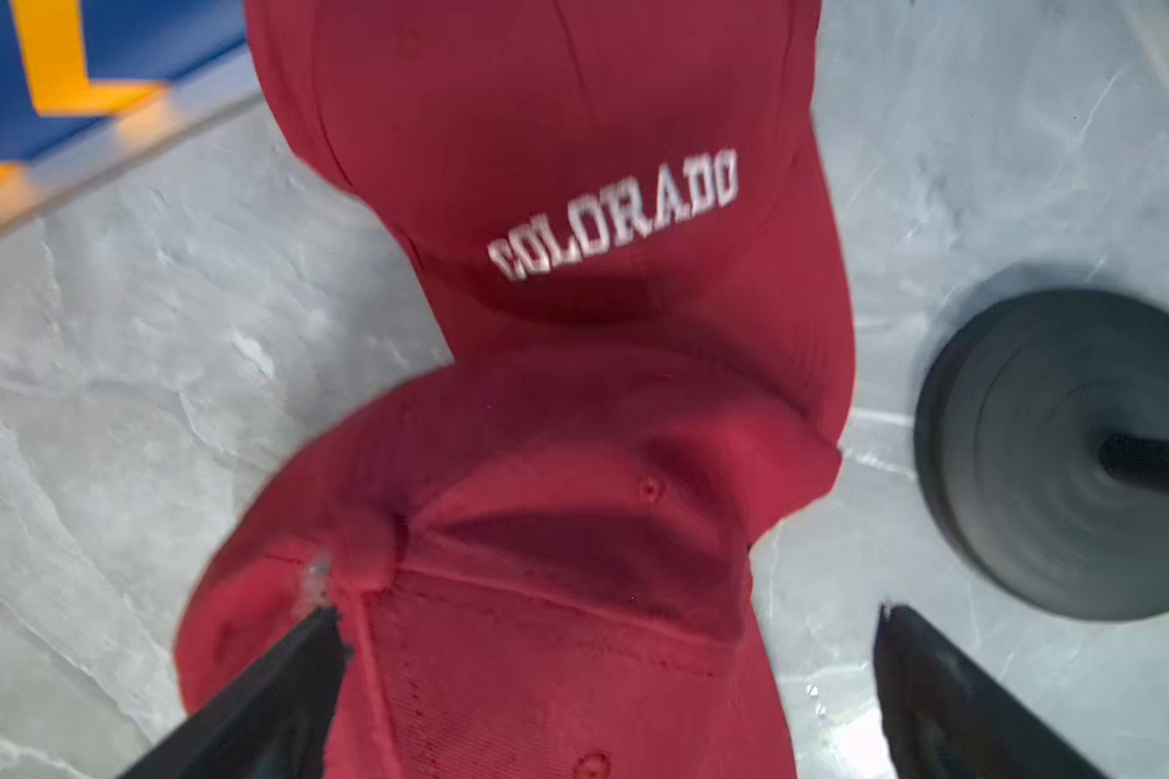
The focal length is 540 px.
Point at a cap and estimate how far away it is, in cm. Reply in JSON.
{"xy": [531, 513], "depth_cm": 12.3}
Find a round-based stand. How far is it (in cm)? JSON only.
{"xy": [1064, 369], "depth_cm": 19.6}
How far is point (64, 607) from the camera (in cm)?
23.9
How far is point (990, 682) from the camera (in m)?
0.072
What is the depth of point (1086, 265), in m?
0.214
